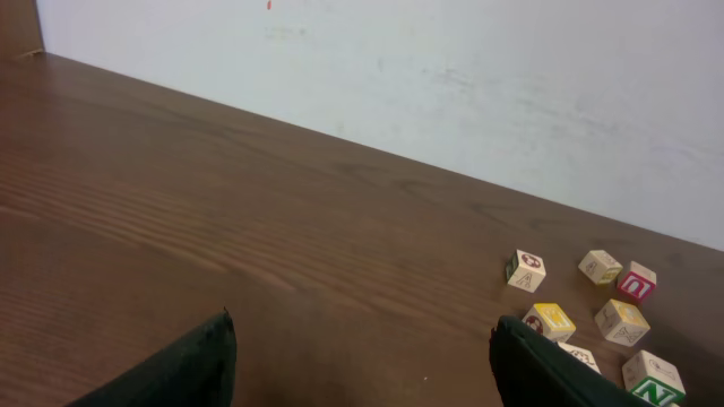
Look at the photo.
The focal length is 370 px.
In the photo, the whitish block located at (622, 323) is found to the right of the gripper.
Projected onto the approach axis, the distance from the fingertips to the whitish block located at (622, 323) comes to 8 in.
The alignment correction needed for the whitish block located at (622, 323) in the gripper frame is 10 in to the right and 7 in down.
